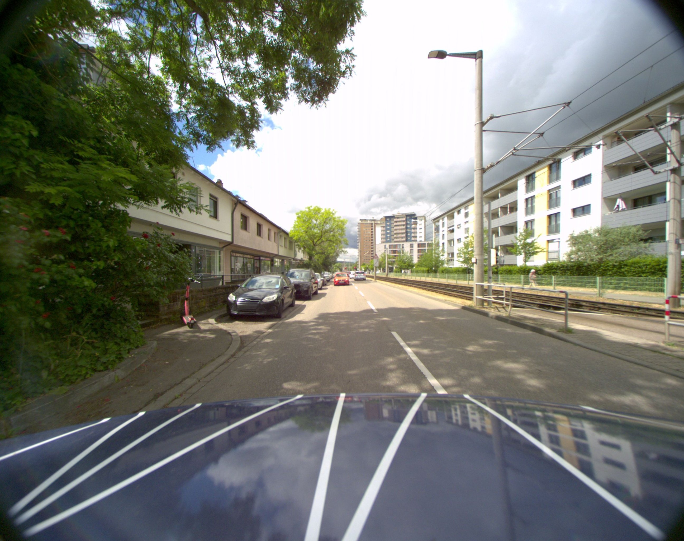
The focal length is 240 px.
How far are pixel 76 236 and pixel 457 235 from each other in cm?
5124

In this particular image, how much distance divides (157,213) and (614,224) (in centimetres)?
3011

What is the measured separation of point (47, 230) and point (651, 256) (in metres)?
27.9

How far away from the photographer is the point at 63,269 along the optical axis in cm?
290

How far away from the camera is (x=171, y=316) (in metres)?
6.72

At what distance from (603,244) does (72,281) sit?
25.4 meters

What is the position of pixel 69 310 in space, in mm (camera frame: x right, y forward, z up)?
(-3238, 2834, -444)

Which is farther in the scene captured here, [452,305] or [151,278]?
[452,305]

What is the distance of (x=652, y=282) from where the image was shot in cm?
1421

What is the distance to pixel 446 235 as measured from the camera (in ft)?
170

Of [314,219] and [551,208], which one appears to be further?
[314,219]

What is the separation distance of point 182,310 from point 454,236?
166 feet

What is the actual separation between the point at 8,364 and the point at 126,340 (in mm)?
1498

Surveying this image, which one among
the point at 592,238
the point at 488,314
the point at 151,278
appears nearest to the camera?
the point at 151,278

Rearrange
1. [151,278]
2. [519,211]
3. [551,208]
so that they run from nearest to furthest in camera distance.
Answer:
[151,278] < [551,208] < [519,211]

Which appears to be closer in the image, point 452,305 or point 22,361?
point 22,361

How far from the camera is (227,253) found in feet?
57.5

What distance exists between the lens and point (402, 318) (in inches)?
334

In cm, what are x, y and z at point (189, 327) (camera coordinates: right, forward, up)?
(-366, 571, -128)

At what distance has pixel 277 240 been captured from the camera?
28.3 m

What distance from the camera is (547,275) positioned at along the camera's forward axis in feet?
69.9

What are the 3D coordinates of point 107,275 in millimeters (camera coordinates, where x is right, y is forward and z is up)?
(-2896, 2943, -29)

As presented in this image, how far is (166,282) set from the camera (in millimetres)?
4383
